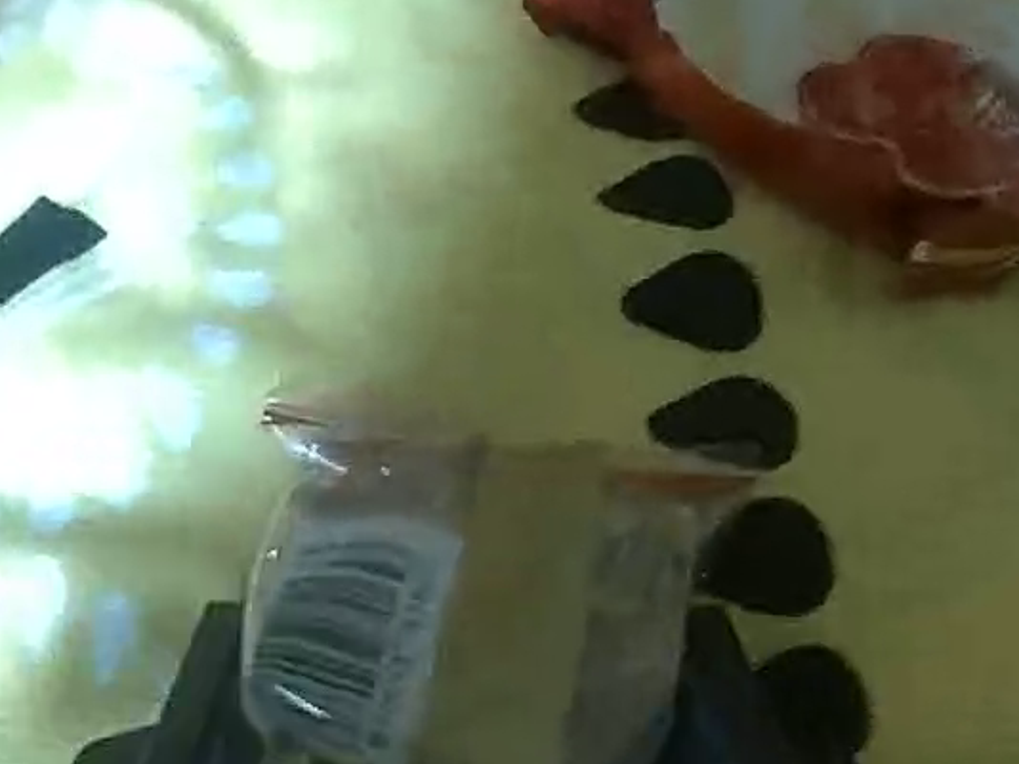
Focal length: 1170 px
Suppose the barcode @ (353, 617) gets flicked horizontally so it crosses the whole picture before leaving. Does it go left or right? right
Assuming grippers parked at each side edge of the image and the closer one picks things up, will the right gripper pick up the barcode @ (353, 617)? no
